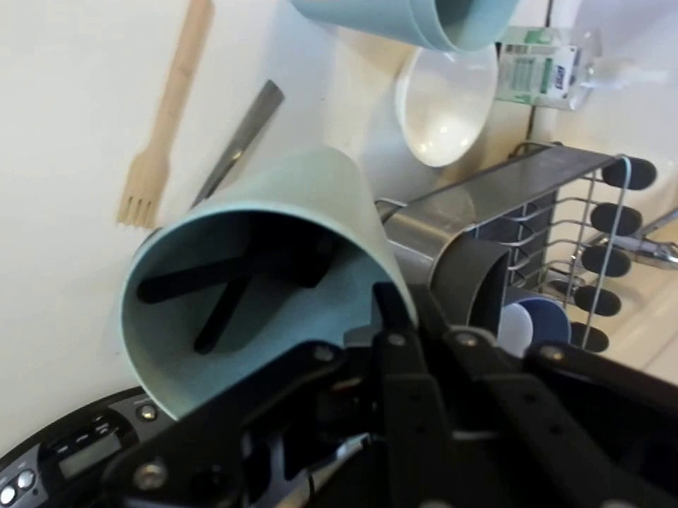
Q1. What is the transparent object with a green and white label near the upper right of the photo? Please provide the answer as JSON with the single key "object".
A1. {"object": "bottle"}

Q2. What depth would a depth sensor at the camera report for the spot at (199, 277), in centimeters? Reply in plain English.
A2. The camera is 17.1 cm from the spot at (199, 277).

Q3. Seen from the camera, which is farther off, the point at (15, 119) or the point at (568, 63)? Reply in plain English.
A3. That would be the point at (568, 63).

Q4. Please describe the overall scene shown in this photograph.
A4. The photograph shows a white surface holding a pale green cup with dark items inside, a wooden fork, a white bowl and a clear bottle. A metal wire rack holding cups stands to the right, near a metal faucet. Black gripper parts extend across the lower portion of the view.

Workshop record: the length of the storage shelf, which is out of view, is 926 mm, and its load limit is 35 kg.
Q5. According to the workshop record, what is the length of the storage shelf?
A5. The recorded length of the storage shelf is 926 mm.

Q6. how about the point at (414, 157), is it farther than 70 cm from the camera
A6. no

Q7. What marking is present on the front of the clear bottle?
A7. A green and white label

